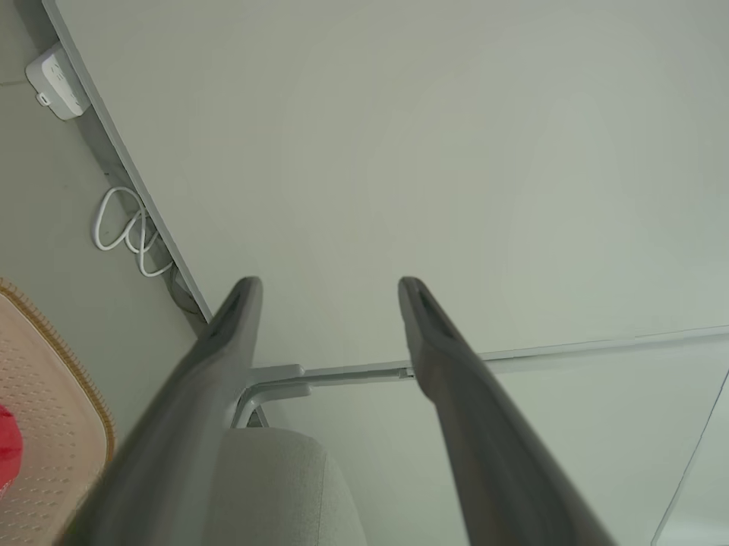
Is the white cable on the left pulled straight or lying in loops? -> The white cable is lying in loops.
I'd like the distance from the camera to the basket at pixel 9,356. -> 14.3 inches
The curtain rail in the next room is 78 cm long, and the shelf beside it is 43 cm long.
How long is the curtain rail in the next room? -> The curtain rail is 78 cm long.
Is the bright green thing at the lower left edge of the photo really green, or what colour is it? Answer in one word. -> Red
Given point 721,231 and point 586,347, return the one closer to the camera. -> point 721,231
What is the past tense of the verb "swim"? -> It is "swam".
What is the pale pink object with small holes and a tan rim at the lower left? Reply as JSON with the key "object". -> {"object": "basket"}
